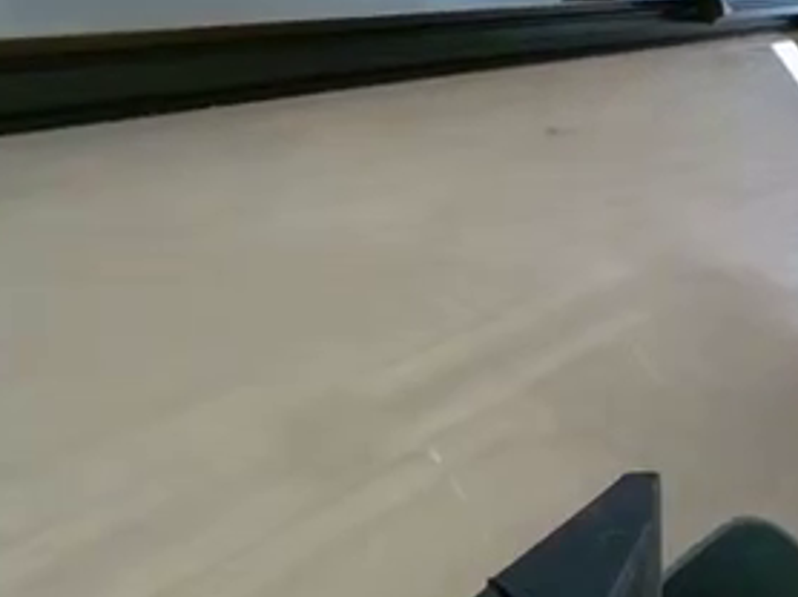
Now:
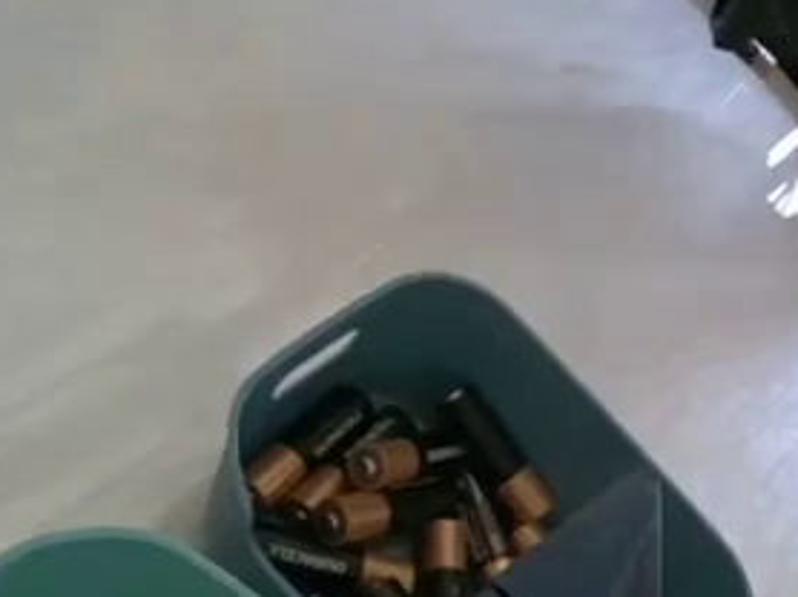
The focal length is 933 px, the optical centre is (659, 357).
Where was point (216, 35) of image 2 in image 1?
[548, 249]
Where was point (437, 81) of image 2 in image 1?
[713, 293]
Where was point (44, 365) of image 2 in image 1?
[416, 557]
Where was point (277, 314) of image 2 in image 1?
hidden
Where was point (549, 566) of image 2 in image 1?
on the gripper
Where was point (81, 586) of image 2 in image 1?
out of view
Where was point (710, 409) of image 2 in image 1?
out of view
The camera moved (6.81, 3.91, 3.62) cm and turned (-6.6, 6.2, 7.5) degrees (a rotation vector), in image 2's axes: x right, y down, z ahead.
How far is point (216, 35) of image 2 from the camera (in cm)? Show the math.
In image 1: (548, 249)
Lens distortion: small
Without the rotation = (548, 249) rotated by (6.6, -6.2, -7.5) degrees = (420, 158)
Shift in x = 420 − 216 = 204 px
Pixels from centre = 420 − 659 = -239 px
Depth = (focal length × move right − pixels from centre × move ahead) / shift = (933 × 6.81 − (-239) × 3.62) / 204 = (6353.73 − (-865.18)) / 204 = 7218.91 / 204 = 35.4 cm
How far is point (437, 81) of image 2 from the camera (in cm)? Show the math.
In image 1: (713, 293)
Lens distortion: small
Without the rotation = (713, 293) rotated by (6.6, -6.2, -7.5) degrees = (596, 184)
Shift in x = 596 − 437 = 159 px
Pixels from centre = 596 − 659 = -63 px
Depth = (focal length × move right − pixels from centre × move ahead) / shift = (933 × 6.81 − (-63) × 3.62) / 159 = (6353.73 − (-228.06)) / 159 = 6581.79 / 159 = 41.4 cm
